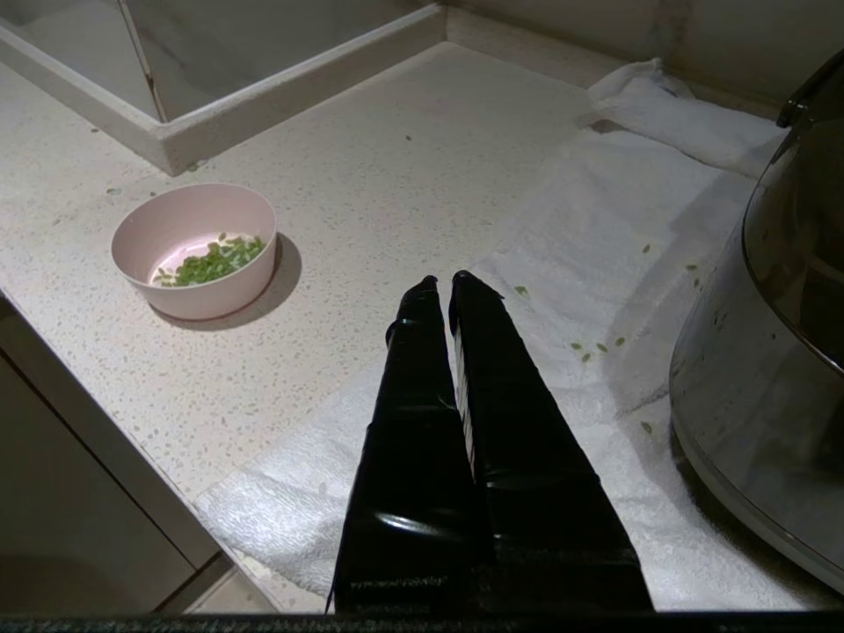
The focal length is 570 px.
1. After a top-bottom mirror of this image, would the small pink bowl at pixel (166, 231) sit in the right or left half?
left
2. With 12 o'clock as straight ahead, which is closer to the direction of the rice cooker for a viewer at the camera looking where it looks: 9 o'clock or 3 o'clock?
3 o'clock
